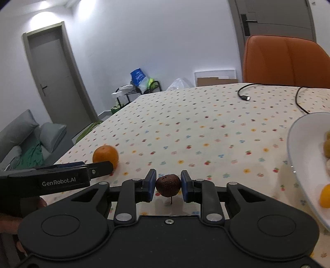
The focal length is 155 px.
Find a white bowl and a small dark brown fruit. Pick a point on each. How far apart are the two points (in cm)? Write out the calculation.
White bowl: at (299, 144), depth ≈ 13.3 cm
Small dark brown fruit: at (168, 185), depth ≈ 11.7 cm
Gap in the image plane ≈ 15.5 cm
Depth gap = 13.3 - 11.7 = 1.6 cm
Straight-line distance = √(gap in the image plane² + depth gap²) = √(15.5² + 1.6²) = 15.6 cm
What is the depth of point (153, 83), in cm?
180.2
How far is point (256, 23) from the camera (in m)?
0.982
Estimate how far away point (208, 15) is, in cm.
114.5
